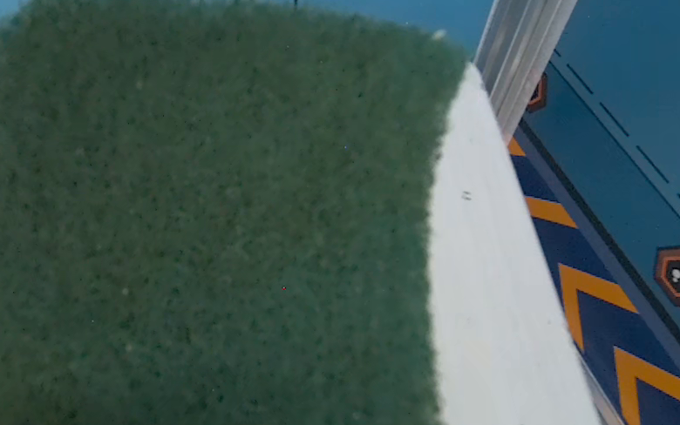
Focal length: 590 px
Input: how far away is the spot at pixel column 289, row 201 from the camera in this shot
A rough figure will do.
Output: 8 cm
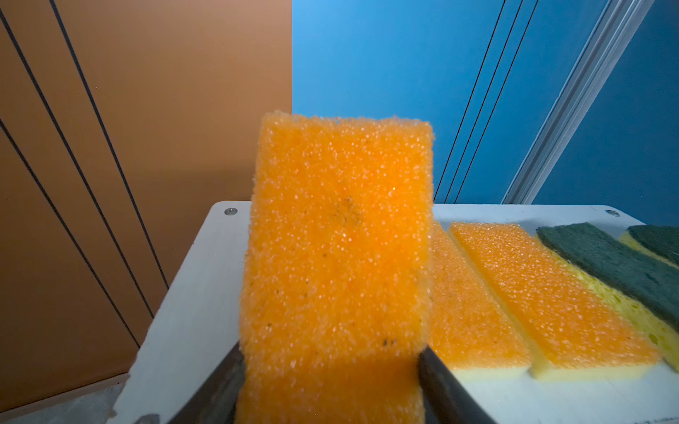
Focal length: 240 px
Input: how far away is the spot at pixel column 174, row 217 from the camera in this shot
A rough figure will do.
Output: 33 cm
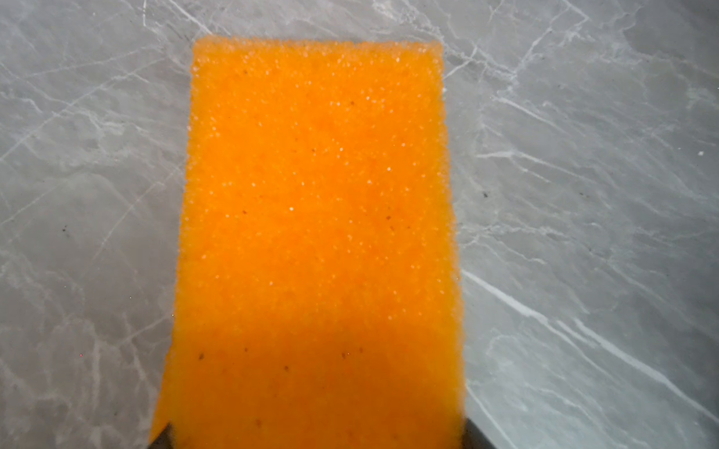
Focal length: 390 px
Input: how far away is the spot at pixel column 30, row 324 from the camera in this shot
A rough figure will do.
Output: 12 cm
